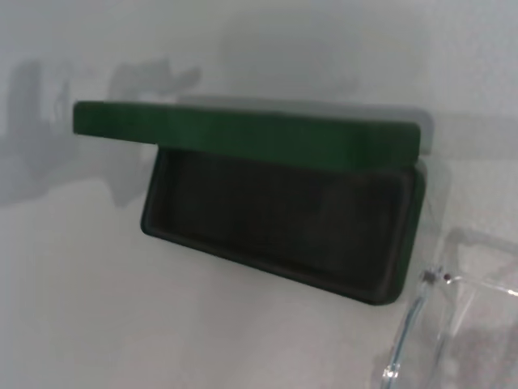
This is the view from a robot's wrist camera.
Tip to tip, the green lid seen at (337, 145) measures about 6 inches.
